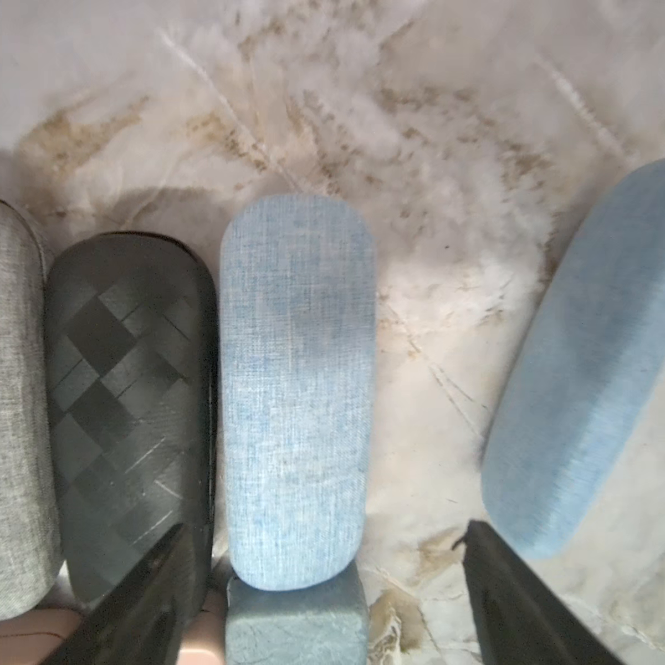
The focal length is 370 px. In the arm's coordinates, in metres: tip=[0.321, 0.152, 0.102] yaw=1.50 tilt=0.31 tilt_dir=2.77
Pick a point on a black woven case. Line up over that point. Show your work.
Black woven case: pixel (129, 404)
Spot straight below the gripper: (321, 446)
Gap right in the image ≈ -0.069 m
Gap up in the image ≈ 0.019 m
Image right, in the arm's axes = (cos(yaw), sin(yaw)) = (cos(1.50), sin(1.50)) = (0.071, 0.997)
Image up, in the arm's axes = (-sin(yaw), cos(yaw)) = (-0.997, 0.071)
Move = gap right * image right + gap up * image up = -0.069 * (0.071, 0.997) + 0.019 * (-0.997, 0.071) = (-0.024, -0.067) m
Goal = tip + move = (0.321, 0.152) + (-0.024, -0.067) = (0.297, 0.085) m
Distance to move = sqrt((-0.024)^2 + (-0.067)^2) = 0.071 m
Lined up already (within 0.02 m)? 0.071 >= 0.02, so no
